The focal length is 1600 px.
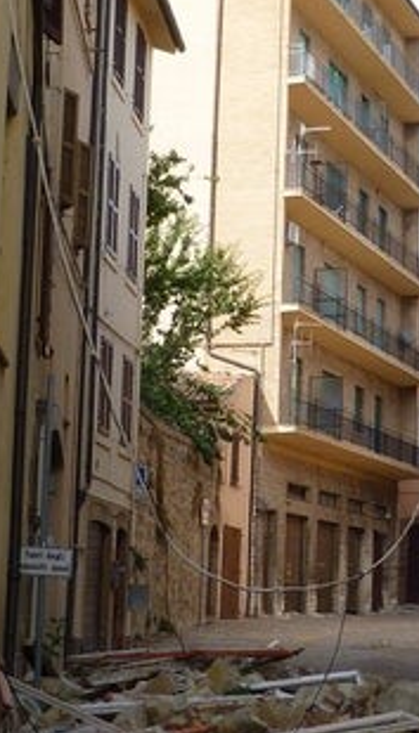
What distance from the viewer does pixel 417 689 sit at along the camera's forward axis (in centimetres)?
1201

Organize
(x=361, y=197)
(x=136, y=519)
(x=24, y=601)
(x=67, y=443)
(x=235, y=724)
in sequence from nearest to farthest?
(x=235, y=724) < (x=24, y=601) < (x=67, y=443) < (x=136, y=519) < (x=361, y=197)

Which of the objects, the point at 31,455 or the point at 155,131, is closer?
the point at 31,455

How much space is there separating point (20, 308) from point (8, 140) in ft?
4.54

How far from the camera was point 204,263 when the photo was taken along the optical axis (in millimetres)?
32061

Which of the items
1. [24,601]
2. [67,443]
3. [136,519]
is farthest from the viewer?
[136,519]

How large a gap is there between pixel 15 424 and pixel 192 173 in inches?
1131

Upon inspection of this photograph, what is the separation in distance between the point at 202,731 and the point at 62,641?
193 inches

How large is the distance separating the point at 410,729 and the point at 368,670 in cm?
559

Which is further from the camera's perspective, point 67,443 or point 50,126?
point 67,443

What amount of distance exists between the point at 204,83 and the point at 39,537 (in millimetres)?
28695

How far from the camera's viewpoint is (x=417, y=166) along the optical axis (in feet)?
177

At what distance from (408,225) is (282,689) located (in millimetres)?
42083

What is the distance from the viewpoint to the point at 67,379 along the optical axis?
1751cm

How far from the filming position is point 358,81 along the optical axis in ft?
159

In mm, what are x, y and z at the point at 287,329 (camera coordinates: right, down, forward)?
(1996, -929, 40959)

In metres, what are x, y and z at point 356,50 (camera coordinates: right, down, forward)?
(4.24, -9.10, 46.79)

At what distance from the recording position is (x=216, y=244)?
40794 mm

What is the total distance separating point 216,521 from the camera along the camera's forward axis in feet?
109

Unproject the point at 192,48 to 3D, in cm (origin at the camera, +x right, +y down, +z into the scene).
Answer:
(-42, -812, 4145)

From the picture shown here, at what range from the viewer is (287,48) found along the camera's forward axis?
135 ft

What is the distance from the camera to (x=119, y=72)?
24.2m
